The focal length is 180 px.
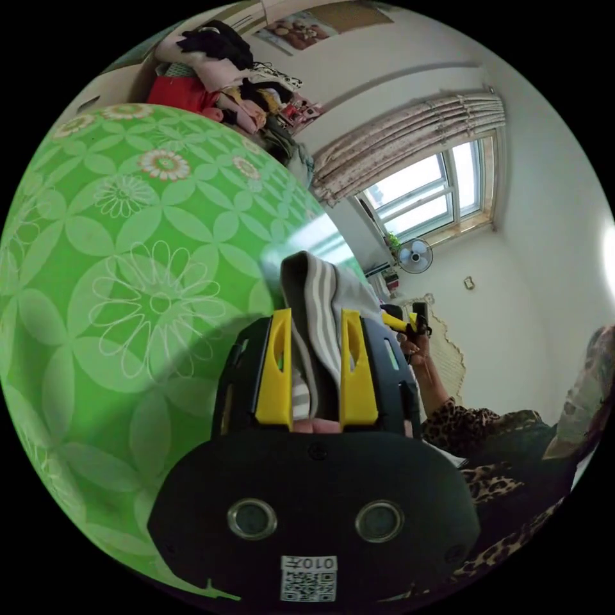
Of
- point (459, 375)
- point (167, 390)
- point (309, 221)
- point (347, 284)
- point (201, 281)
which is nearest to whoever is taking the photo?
point (167, 390)

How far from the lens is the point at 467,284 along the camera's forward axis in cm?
224.2

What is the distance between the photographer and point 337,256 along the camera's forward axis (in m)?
0.514

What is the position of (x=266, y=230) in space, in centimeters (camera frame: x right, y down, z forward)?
(-6.9, -13.4, 27.3)

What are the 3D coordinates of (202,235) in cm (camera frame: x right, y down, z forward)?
(-11.9, -8.8, 17.2)

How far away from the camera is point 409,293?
114.85 inches

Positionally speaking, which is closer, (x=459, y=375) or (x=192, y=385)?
(x=192, y=385)

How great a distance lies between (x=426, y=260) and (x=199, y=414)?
280.6cm

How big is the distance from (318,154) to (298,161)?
302 millimetres

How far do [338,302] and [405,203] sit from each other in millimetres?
2917

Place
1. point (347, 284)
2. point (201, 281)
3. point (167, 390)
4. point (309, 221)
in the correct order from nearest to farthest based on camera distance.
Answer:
point (167, 390), point (201, 281), point (347, 284), point (309, 221)

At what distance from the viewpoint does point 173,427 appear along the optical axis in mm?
95

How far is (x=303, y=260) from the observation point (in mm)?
238

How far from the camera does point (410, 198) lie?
2.149 m

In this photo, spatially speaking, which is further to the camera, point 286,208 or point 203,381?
point 286,208

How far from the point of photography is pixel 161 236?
13.0 cm

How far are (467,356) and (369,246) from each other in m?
2.306

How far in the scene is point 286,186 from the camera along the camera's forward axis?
41.3 cm

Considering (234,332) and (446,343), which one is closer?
(234,332)

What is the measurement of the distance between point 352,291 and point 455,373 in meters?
2.882

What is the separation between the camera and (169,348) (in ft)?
0.381

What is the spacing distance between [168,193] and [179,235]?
0.212 feet

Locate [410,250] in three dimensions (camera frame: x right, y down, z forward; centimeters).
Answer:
(144.6, -88.5, 223.7)
